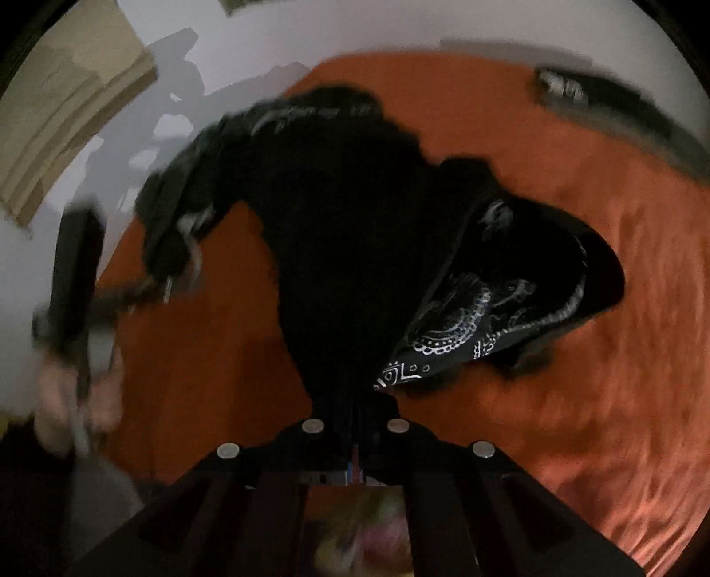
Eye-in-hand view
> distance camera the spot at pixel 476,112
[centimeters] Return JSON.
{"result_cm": 28.0}
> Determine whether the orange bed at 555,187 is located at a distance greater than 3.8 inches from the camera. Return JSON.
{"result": true}
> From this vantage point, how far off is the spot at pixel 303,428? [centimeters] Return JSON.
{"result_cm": 8.7}
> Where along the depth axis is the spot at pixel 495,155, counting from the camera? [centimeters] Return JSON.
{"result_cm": 24.8}
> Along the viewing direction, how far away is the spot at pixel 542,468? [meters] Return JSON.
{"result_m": 0.131}
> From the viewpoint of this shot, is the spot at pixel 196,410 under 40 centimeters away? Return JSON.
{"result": true}
